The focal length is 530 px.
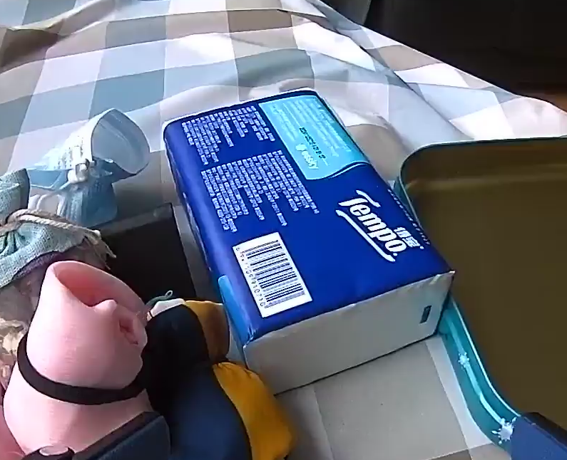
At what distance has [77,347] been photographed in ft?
0.50

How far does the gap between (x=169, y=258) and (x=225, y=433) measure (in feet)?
0.32

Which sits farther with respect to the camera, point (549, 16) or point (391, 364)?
point (549, 16)

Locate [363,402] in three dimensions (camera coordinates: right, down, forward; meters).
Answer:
(0.037, 0.080, 0.237)

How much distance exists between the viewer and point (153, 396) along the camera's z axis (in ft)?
0.61

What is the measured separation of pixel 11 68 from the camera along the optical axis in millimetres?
478

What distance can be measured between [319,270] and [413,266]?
0.129 ft

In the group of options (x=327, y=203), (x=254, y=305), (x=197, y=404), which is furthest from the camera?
(x=327, y=203)

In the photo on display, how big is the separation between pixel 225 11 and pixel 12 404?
452 mm

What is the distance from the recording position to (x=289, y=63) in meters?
0.43

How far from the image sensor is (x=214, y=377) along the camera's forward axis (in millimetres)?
194

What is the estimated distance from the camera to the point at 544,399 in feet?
0.76

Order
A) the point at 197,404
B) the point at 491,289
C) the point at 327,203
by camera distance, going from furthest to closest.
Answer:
the point at 491,289 → the point at 327,203 → the point at 197,404

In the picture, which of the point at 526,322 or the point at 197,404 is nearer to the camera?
the point at 197,404

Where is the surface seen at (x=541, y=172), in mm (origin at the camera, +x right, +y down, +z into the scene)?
(181, -45, 345)

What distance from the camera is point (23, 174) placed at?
0.690 ft

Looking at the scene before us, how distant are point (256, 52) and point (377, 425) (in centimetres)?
34.9

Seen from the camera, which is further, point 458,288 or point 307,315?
point 458,288

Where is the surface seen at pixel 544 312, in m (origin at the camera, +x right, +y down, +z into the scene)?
(0.145, 0.044, 0.270)

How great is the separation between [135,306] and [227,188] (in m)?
0.09

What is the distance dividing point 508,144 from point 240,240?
203mm

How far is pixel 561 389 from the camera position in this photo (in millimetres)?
236

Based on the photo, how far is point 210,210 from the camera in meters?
0.24
